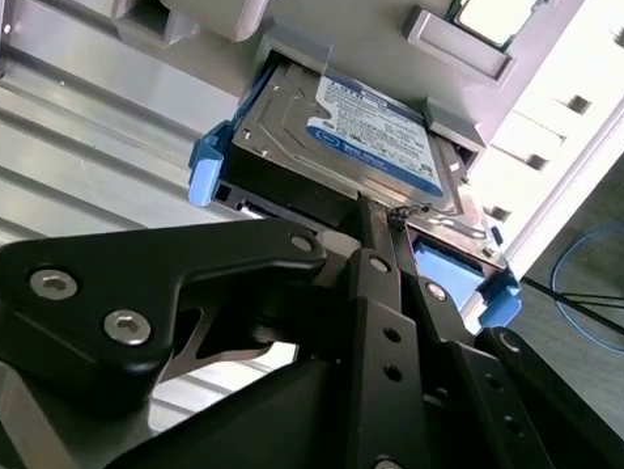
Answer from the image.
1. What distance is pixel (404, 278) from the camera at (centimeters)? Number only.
12.4
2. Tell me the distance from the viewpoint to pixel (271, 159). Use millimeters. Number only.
162
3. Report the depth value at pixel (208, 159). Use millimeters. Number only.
153
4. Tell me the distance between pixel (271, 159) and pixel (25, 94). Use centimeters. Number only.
23.2
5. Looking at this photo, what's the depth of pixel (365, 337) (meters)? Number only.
0.087
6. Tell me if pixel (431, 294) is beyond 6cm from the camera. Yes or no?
Yes.
